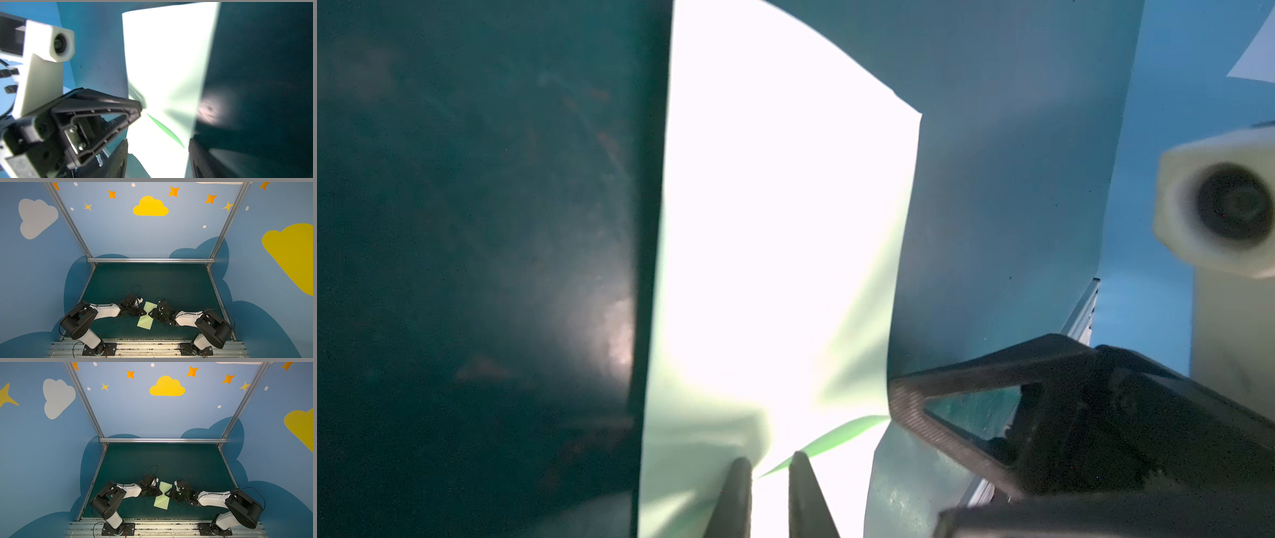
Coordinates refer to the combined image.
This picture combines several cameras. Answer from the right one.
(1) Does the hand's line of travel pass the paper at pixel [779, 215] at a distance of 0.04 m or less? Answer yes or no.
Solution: No
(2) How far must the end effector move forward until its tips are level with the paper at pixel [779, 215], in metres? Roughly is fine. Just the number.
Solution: 0.02
